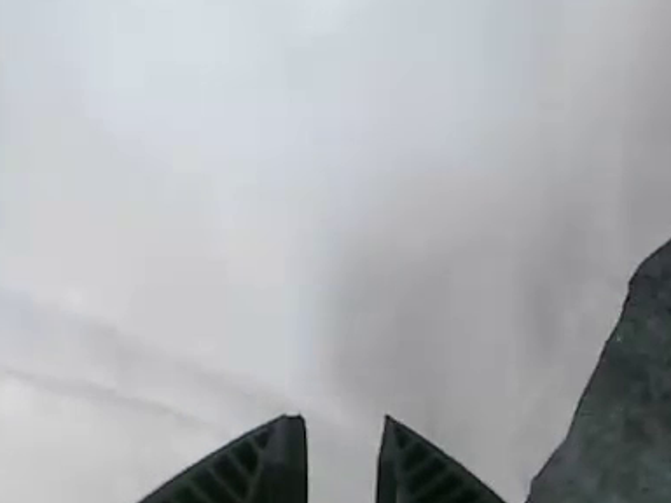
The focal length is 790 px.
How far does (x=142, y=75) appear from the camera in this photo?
13.8 cm

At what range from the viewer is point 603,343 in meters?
0.151

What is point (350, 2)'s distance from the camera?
13.7 cm

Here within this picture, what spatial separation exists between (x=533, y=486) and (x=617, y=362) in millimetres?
31

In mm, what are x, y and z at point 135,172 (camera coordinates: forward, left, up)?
(142, 35, 14)

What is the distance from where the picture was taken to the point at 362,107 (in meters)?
0.140

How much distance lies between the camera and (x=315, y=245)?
145 mm

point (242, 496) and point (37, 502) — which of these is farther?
point (37, 502)

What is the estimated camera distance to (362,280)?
147mm

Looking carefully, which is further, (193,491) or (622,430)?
(622,430)

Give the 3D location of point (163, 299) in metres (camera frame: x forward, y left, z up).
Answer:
(0.147, 0.032, -0.009)

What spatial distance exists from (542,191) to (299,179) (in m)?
0.044

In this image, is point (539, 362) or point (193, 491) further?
point (539, 362)

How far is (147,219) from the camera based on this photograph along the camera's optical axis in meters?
0.143

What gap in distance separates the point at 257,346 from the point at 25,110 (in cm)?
5.7

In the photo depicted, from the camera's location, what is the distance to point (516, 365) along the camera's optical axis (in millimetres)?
151

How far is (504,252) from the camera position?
0.146 meters

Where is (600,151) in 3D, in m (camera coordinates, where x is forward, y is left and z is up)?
(0.143, -0.048, 0.018)

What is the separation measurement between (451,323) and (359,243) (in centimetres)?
2.4

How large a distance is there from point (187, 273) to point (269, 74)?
0.127 ft
